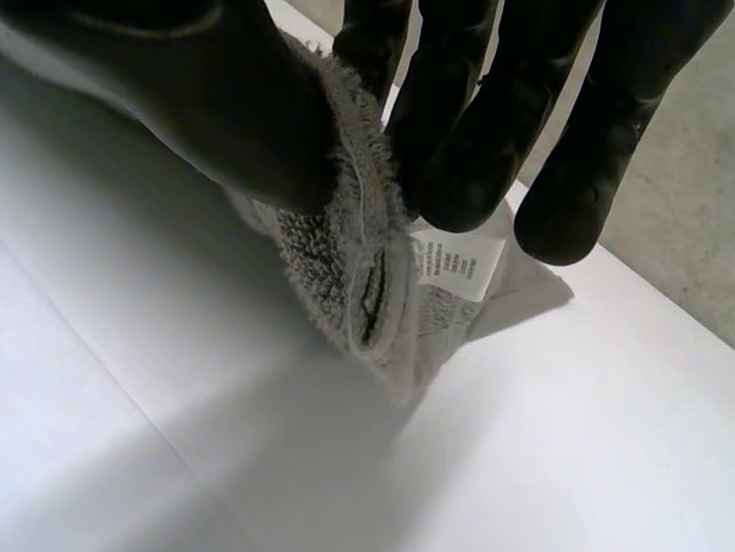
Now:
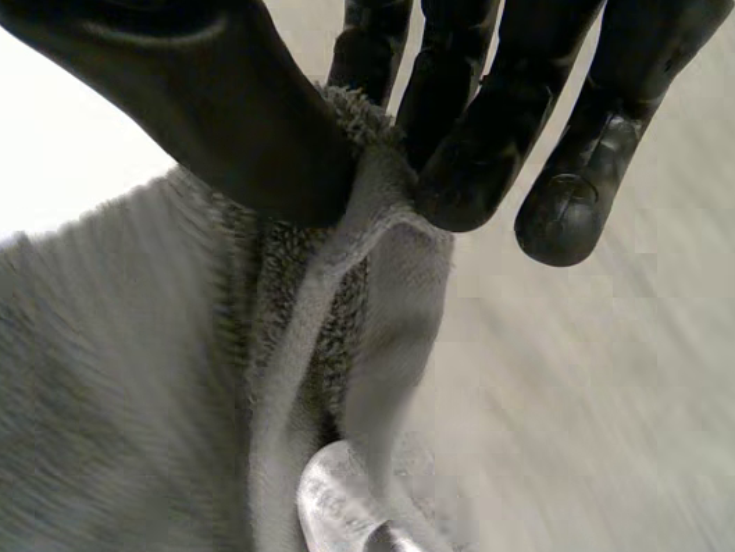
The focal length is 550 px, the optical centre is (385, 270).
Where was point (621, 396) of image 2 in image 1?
out of view
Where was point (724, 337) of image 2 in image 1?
out of view
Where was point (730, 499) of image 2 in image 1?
out of view
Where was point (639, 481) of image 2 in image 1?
out of view
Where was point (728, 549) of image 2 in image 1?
out of view
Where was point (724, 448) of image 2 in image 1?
out of view
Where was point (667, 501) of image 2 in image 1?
out of view
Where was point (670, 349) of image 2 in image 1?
out of view
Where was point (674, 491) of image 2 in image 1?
out of view
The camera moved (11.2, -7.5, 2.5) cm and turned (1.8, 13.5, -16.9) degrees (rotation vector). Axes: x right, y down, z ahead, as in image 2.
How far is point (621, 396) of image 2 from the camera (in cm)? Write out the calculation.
In image 1: out of view, so can't triangulate
Depth ≈ 53.9 cm
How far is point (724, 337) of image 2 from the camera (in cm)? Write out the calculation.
In image 1: out of view, so can't triangulate
Depth ≈ 50.3 cm
